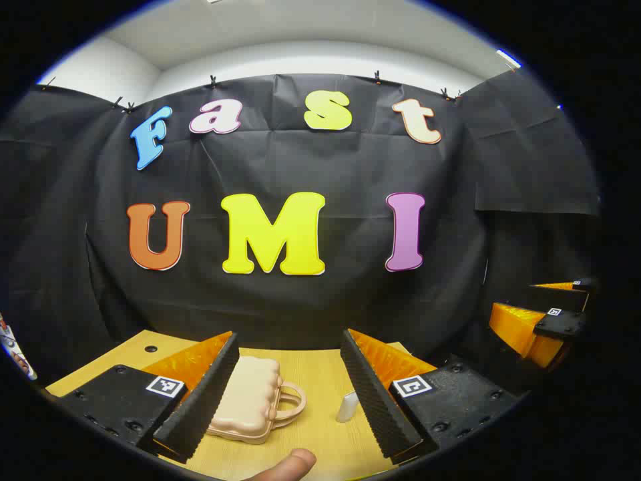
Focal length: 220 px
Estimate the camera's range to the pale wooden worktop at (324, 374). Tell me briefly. The pale wooden worktop at (324, 374) has a depth from the camera of 51.5 cm.
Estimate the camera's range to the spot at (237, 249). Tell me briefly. The spot at (237, 249) has a depth from the camera of 60.6 cm.
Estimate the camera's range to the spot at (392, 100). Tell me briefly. The spot at (392, 100) has a depth from the camera of 66.9 cm.
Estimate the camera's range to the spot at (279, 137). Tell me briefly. The spot at (279, 137) has a depth from the camera of 62.0 cm.
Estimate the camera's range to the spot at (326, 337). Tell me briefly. The spot at (326, 337) has a depth from the camera of 65.1 cm.
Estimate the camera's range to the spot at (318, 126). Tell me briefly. The spot at (318, 126) has a depth from the camera of 62.9 cm.
